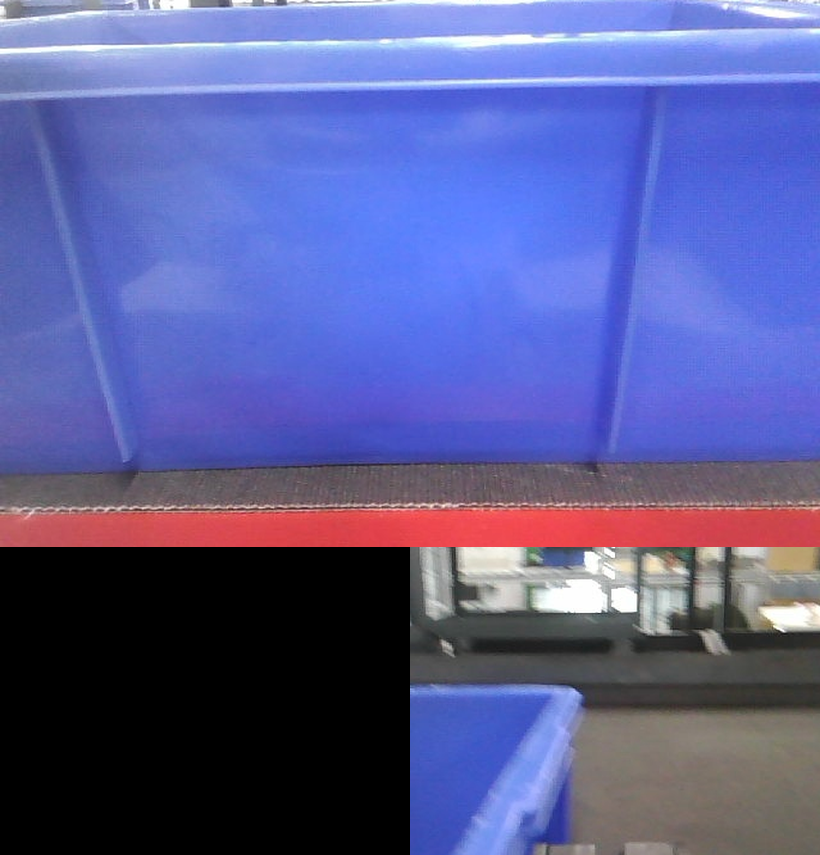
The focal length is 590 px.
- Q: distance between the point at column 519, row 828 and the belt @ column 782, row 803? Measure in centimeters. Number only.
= 48.2
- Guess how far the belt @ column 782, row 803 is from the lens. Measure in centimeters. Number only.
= 67.9
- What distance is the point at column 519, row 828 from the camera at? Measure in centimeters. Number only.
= 26.0
